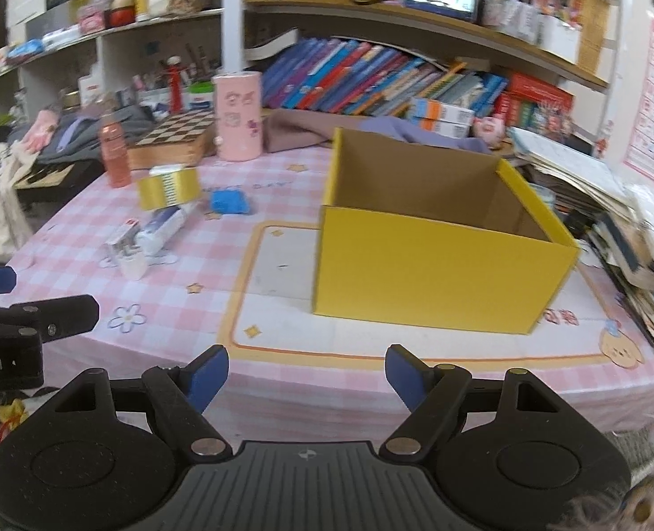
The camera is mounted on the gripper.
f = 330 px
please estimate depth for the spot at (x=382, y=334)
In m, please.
0.31 meters
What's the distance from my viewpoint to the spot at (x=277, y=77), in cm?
72 centimeters
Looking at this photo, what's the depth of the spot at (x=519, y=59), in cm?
71 centimeters
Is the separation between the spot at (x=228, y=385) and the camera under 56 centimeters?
yes
